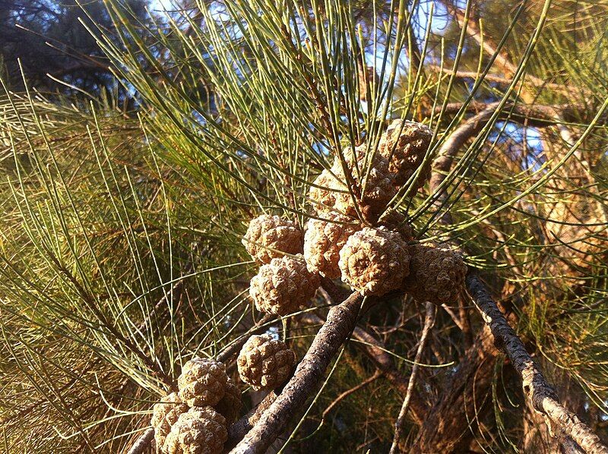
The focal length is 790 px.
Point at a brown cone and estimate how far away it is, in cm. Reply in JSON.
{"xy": [375, 261], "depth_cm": 26.6}
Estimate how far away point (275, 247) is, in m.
0.297
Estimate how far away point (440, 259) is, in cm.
27.4
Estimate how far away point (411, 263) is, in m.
0.279
